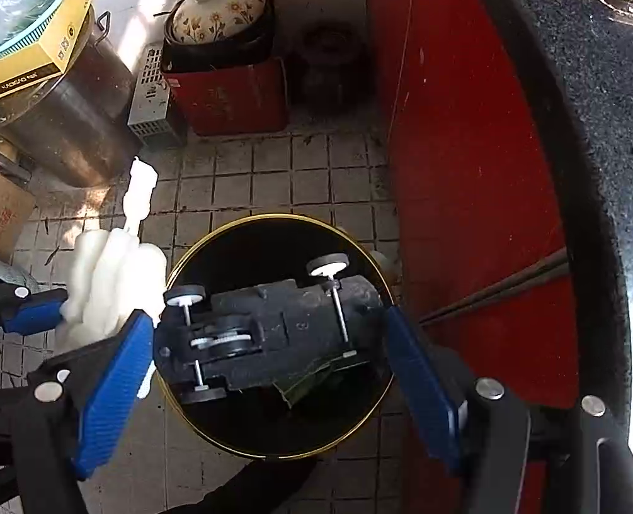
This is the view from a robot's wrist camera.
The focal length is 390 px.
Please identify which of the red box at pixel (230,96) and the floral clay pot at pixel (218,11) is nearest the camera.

the floral clay pot

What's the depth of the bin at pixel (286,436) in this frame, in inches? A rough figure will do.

16 inches

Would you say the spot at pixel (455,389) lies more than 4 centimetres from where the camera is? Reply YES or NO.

YES

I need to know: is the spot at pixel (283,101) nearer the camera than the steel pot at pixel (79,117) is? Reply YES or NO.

NO

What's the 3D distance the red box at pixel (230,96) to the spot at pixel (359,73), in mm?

312 millimetres

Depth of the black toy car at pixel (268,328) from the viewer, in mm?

116 millimetres

